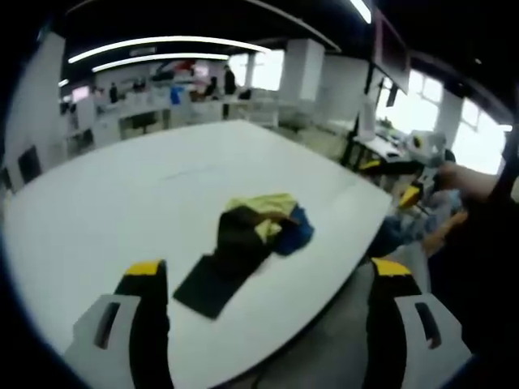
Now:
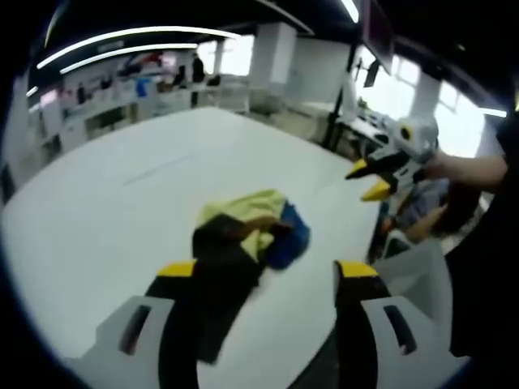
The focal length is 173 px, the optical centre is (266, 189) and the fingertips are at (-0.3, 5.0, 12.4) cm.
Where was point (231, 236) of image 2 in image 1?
[248, 221]
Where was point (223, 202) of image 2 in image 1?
[245, 198]
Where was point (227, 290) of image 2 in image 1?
[239, 262]
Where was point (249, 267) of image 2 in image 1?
[258, 248]
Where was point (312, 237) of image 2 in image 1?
[315, 235]
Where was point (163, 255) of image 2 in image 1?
[185, 244]
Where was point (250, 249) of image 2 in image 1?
[261, 233]
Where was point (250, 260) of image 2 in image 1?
[260, 242]
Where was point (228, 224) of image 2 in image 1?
[247, 212]
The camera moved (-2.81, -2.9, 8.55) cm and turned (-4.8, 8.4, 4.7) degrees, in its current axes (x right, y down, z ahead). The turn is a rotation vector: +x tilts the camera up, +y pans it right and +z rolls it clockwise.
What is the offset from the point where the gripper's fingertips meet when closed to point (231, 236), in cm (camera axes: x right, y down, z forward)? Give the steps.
Match in image 1: (248, 221)
Lens distortion: small
With the camera's turn undone = (248, 221) rotated by (4.8, -8.4, -4.7) degrees = (224, 209)
Disparity in y = 209 - 236 = -27 px
Pixels from centre = 209 - 189 = 20 px
Depth = (focal length · move down - pixels from centre · move ahead) / disparity = (173 · (-2.9) - 20 · 8.55) / (-27) = (-501.7 - 171) / (-27) = -672.7 / (-27) = 24.9 cm
Right of the camera ≈ -5.2 cm
Down from the camera ≈ 7.1 cm
From the fingertips = (right, down, depth) - fingertips = (-5.2, 7.1, 24.9) - (-0.3, 5.0, 12.4) = (-4.9, 2.1, 12.5) cm
Between the fingers? no
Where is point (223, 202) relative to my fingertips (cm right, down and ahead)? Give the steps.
Match in image 1: (245, 198)
Lens distortion: small
With the camera's turn undone = (245, 198) rotated by (4.8, -8.4, -4.7) degrees = (219, 186)
Disparity in y = 186 - 202 = -16 px
Pixels from centre = 186 - 189 = -3 px
Depth = (focal length · move down - pixels from centre · move ahead) / disparity = (173 · (-2.9) - (-3) · 8.55) / (-16) = (-501.7 - (-25.65)) / (-16) = -476.05 / (-16) = 29.8 cm
Right of the camera ≈ -7.6 cm
Down from the camera ≈ 2.3 cm
From the fingertips = (right, down, depth) - fingertips = (-7.6, 2.3, 29.8) - (-0.3, 5.0, 12.4) = (-7.3, -2.7, 17.4) cm
Between the fingers? no
